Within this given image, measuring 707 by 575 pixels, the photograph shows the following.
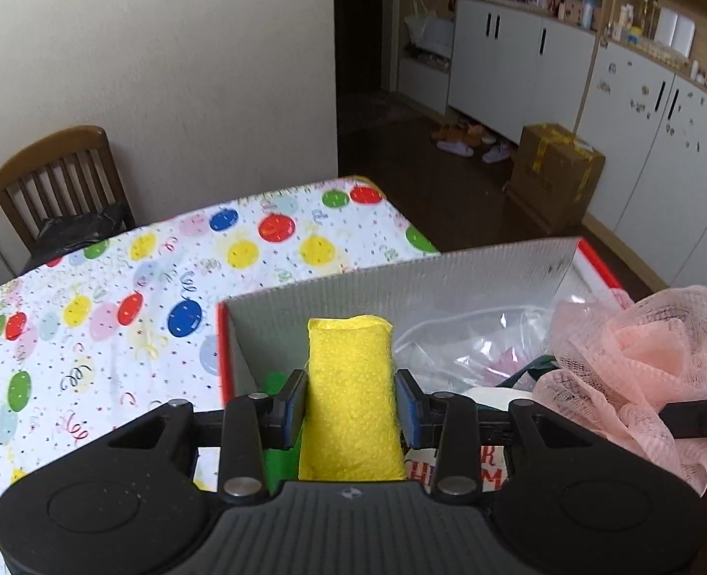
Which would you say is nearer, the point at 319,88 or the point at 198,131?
the point at 198,131

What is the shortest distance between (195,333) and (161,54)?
901 mm

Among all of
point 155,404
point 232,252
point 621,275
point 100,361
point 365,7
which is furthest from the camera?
point 365,7

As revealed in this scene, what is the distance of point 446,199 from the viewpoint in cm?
177.2

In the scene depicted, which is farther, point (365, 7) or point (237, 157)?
point (365, 7)

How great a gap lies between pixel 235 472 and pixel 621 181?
6.239 ft

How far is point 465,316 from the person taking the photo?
0.291 metres

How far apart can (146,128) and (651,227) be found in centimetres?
203.8

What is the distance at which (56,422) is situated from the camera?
0.816 feet

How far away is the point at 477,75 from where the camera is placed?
190.2 cm

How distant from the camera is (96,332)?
32.1cm

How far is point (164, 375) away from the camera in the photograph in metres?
0.295

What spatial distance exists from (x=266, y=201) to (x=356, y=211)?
12.0 centimetres

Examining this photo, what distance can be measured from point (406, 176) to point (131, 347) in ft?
5.898

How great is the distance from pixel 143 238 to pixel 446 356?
397 millimetres

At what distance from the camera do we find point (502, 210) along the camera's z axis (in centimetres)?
173.1

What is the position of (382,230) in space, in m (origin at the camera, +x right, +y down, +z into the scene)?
(0.034, -0.067, 0.428)

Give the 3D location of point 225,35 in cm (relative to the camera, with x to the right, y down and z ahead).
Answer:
(-36.2, -71.7, 81.4)

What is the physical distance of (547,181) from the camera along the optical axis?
4.896 ft

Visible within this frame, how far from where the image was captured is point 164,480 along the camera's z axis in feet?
0.182

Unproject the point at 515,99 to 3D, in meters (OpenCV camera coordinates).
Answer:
(0.919, -1.064, 1.733)

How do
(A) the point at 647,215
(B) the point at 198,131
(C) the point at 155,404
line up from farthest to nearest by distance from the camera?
(A) the point at 647,215
(B) the point at 198,131
(C) the point at 155,404

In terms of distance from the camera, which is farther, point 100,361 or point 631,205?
point 631,205
